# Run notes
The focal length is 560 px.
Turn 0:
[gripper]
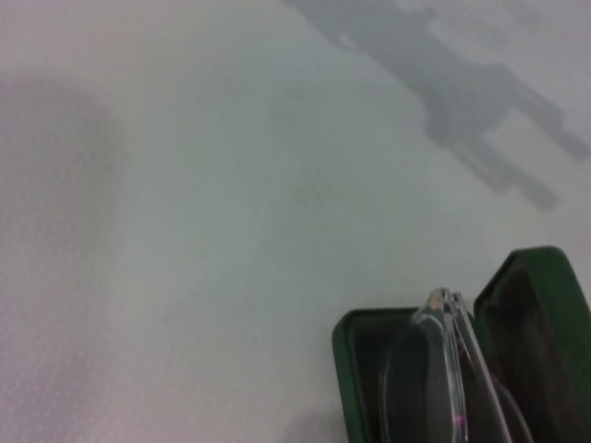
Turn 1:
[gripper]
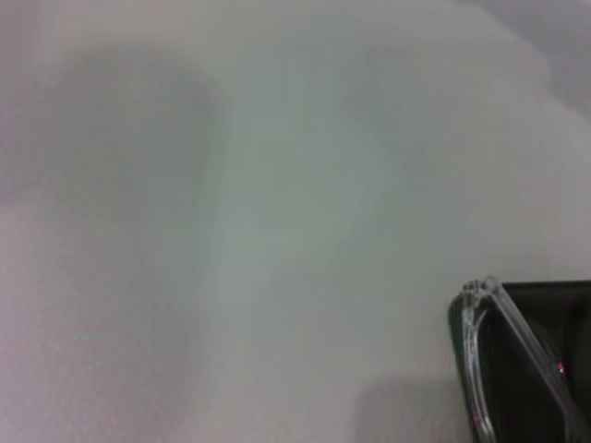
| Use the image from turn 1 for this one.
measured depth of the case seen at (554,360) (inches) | 7.7 |
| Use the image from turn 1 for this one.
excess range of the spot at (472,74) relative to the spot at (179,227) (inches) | 2.5 |
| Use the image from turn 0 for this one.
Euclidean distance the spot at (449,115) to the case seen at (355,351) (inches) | 7.0 |
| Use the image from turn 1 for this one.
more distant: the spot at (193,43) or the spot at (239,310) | spot at (193,43) |
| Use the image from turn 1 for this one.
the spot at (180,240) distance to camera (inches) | 8.6 |
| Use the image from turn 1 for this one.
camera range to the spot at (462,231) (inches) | 9.4 |
